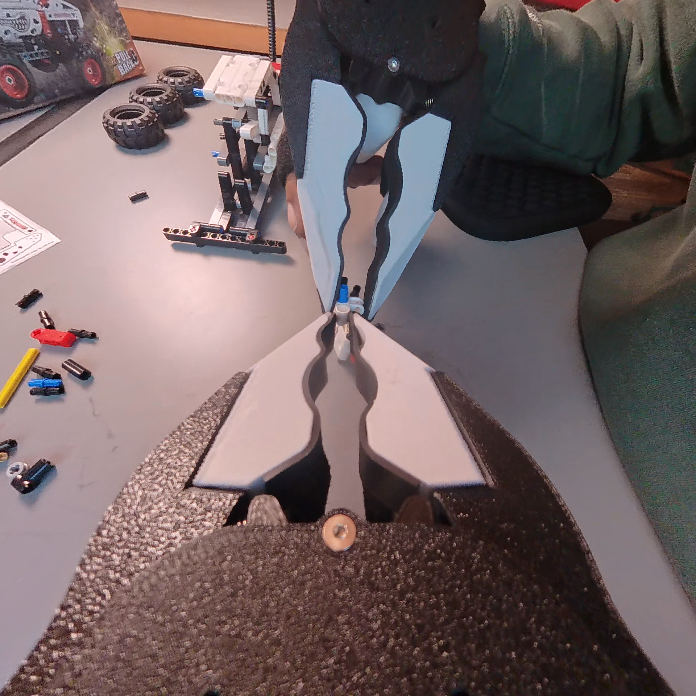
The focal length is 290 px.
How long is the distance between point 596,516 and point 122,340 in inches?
12.17

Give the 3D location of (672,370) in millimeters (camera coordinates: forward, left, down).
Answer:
(162, -181, 12)

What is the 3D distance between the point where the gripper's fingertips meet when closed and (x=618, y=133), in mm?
328

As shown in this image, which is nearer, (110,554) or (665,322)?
(110,554)

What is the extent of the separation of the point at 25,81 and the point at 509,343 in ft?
1.899

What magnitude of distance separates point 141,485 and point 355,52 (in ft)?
0.568

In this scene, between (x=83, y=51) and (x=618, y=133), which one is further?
(x=83, y=51)

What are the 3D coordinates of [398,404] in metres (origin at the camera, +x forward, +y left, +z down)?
(0.085, -0.015, 0.016)

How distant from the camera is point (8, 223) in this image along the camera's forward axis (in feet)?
0.816

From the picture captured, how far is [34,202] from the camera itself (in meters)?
0.266

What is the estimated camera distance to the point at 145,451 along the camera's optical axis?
0.165 meters

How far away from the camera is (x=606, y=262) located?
0.802 feet

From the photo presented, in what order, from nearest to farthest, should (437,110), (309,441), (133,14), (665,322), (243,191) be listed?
1. (309,441)
2. (437,110)
3. (665,322)
4. (243,191)
5. (133,14)

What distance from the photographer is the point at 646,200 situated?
61.90 inches

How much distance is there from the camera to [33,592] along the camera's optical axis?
0.132 meters

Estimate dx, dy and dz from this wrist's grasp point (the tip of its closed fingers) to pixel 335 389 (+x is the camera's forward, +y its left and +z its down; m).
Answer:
(0.038, 0.008, 0.042)

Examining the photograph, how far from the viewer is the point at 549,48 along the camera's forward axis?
0.219m

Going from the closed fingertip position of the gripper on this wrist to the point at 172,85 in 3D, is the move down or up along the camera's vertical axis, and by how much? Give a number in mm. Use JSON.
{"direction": "up", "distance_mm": 307}

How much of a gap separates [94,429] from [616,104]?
467 mm

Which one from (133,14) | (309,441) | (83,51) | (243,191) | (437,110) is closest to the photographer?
(309,441)

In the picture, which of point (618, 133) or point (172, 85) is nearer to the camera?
point (618, 133)

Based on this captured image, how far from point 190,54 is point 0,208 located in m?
0.401

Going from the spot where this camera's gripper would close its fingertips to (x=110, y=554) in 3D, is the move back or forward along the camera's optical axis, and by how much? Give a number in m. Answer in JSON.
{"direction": "back", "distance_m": 0.100}

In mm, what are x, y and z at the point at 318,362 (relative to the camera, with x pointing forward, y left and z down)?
(102, 10, 5)

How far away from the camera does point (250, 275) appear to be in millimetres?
237

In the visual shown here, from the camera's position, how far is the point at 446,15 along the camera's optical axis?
0.126m

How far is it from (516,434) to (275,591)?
0.180m
